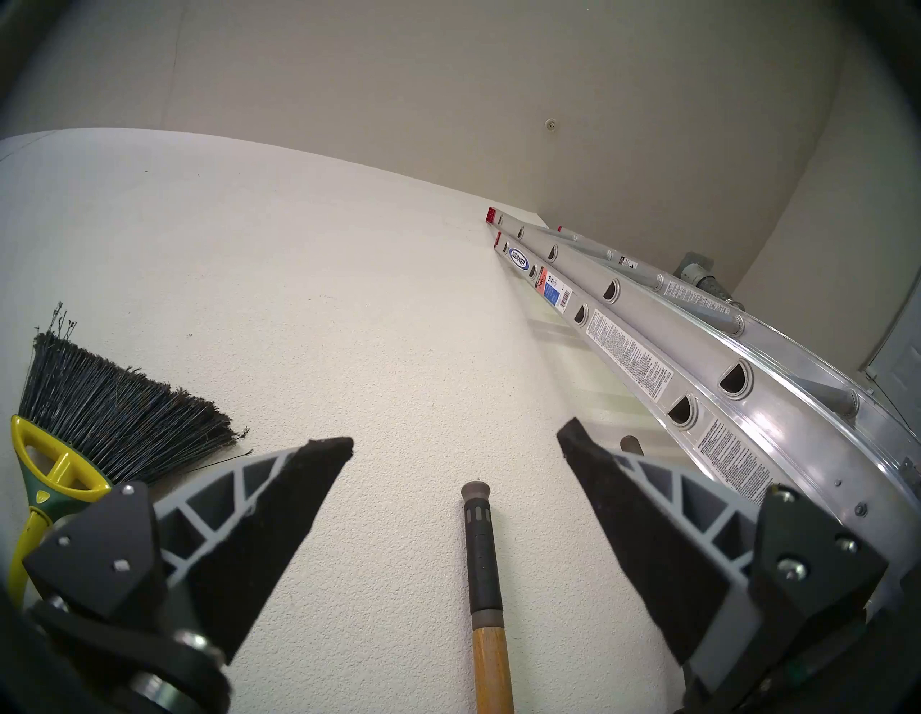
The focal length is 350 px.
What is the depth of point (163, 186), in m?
1.03
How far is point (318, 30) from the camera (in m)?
1.41
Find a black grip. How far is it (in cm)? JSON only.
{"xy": [477, 519], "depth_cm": 43.1}
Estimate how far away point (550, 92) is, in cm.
166.8
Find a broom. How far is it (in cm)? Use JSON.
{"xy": [119, 430], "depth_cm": 37.9}
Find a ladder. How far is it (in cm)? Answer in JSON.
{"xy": [759, 412], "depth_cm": 32.9}
